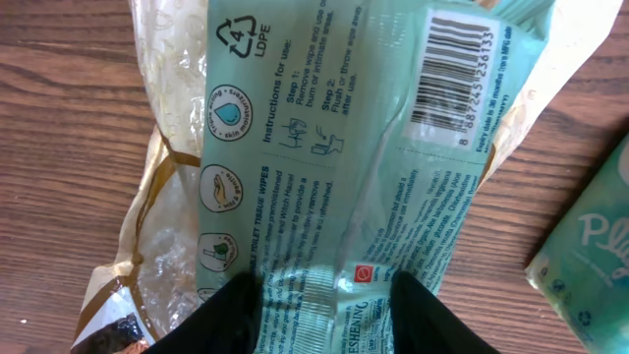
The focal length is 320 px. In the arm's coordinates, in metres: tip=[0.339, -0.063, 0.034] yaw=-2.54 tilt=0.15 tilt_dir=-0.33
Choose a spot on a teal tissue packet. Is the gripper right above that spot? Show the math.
Teal tissue packet: pixel (590, 265)
Going straight down, the gripper lands at: (312, 290)
Offset right in the image ≈ 0.091 m
Offset up in the image ≈ 0.002 m
Image right, in the arm's axes = (cos(yaw), sin(yaw)) = (cos(-2.54), sin(-2.54)) = (-0.824, -0.566)
Image up, in the arm's axes = (-sin(yaw), cos(yaw)) = (0.566, -0.824)
Move = offset right × image right + offset up × image up = 0.091 × (-0.824, -0.566) + 0.002 × (0.566, -0.824) = (-0.074, -0.053) m
Goal = tip + move = (0.339, -0.063) + (-0.074, -0.053) = (0.265, -0.116) m
Length of the move = √((-0.074)² + (-0.053)²) = 0.091 m
Lined up (within 0.02 m)? 0.091 ≥ 0.02, so no
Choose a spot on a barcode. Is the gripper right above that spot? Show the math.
Barcode: pixel (457, 79)
Going straight down, the gripper lands at: (312, 290)
Offset right in the image ≈ 0.033 m
Offset up in the image ≈ 0.061 m
Image right, in the arm's axes = (cos(yaw), sin(yaw)) = (cos(-2.54), sin(-2.54)) = (-0.824, -0.566)
Image up, in the arm's axes = (-sin(yaw), cos(yaw)) = (0.566, -0.824)
Move = offset right × image right + offset up × image up = 0.033 × (-0.824, -0.566) + 0.061 × (0.566, -0.824) = (0.007, -0.069) m
Goal = tip + move = (0.339, -0.063) + (0.007, -0.069) = (0.346, -0.132) m
Length of the move = √(0.007² + (-0.069)²) = 0.069 m
Lined up (within 0.02 m)? 0.069 ≥ 0.02, so no
